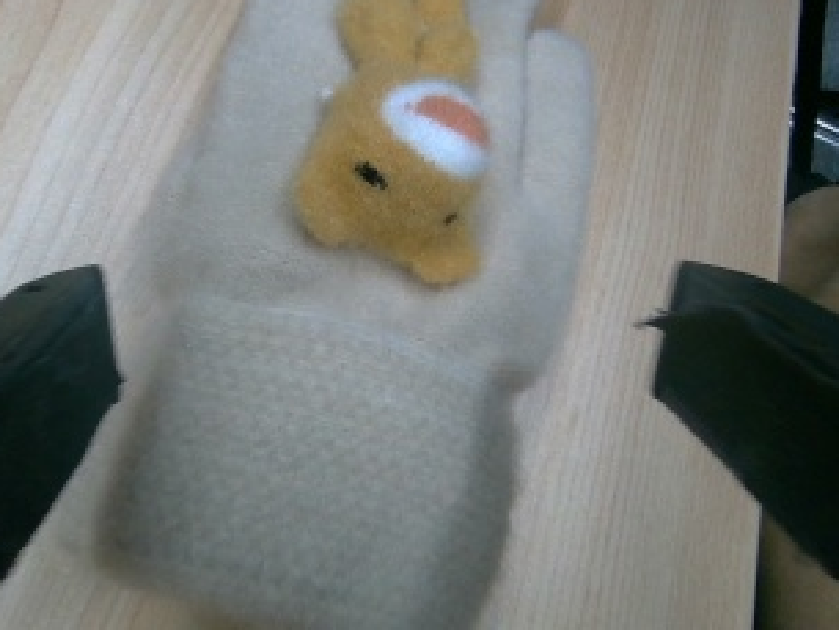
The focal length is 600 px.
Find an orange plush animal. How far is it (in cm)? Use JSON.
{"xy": [402, 177], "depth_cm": 10.4}
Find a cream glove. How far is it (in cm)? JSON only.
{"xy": [353, 383], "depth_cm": 10.4}
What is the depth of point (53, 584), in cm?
12.3
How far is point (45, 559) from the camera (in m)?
0.12
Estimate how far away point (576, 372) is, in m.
0.15
